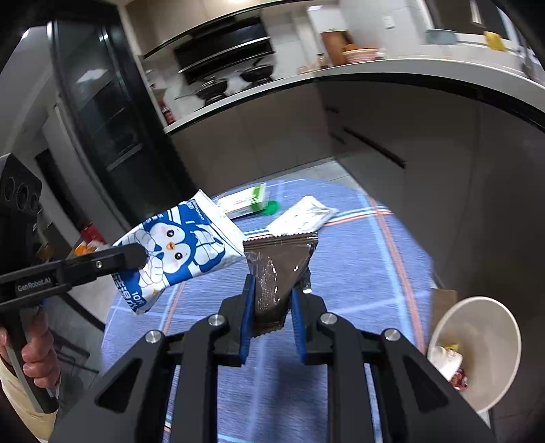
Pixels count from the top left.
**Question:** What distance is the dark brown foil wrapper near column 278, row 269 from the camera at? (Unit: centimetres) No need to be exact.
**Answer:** About 12 centimeters.

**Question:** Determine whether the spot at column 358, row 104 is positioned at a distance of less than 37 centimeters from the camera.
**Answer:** Nope.

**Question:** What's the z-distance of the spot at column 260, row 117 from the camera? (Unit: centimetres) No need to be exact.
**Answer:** About 147 centimeters.

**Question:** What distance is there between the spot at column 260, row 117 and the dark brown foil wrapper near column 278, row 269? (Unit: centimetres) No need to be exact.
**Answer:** About 162 centimeters.

